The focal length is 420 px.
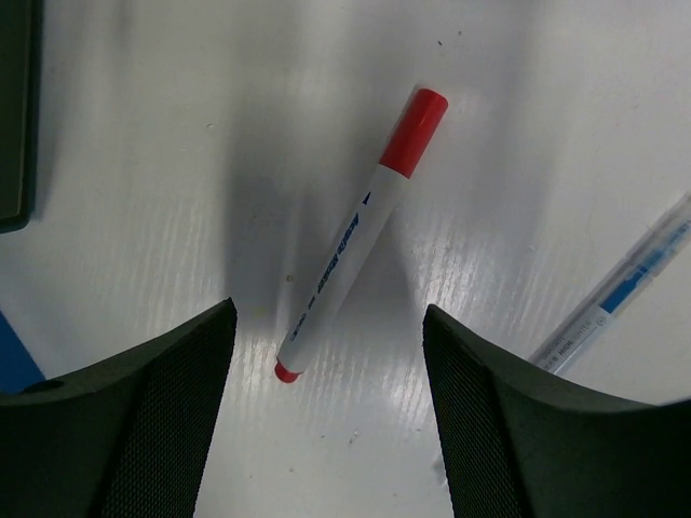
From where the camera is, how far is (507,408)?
72 millimetres

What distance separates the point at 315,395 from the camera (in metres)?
0.18

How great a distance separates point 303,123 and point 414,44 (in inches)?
1.90

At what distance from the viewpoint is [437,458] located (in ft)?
0.61

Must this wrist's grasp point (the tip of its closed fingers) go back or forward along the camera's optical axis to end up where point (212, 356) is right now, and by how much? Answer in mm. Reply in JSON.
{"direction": "back", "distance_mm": 22}

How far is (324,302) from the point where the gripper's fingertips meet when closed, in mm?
20

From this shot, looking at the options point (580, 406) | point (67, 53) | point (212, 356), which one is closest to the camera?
point (580, 406)

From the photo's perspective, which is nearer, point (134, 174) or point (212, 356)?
point (212, 356)

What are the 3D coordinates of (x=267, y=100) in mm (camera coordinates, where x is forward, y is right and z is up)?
(154, -28, 59)

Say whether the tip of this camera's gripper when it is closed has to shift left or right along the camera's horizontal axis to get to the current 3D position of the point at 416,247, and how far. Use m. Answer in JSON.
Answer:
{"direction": "right", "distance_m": 0.034}

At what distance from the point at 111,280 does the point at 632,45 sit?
0.21 metres

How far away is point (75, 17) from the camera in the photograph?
0.482 feet

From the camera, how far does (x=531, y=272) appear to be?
0.17 m

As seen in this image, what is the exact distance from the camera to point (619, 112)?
0.16 metres

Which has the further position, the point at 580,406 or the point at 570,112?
the point at 570,112

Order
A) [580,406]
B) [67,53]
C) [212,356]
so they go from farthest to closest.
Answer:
[67,53]
[212,356]
[580,406]

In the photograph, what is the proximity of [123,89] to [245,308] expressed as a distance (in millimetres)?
93

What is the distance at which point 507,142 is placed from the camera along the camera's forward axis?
15.8 cm

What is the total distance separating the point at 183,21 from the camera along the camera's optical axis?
0.15m

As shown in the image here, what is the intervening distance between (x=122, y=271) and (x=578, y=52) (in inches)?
7.51

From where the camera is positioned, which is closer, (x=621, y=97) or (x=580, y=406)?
(x=580, y=406)

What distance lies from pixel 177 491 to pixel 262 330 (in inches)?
3.01

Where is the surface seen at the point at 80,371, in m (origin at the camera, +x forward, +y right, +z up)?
(0.088, -0.056, -0.023)

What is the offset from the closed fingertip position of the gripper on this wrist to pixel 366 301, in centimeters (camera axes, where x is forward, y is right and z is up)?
(2.1, 1.5, 0.2)

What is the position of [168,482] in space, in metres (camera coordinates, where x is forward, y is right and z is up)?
(0.097, -0.041, -0.051)

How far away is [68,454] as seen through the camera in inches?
2.47

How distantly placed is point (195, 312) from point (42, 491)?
0.367 ft
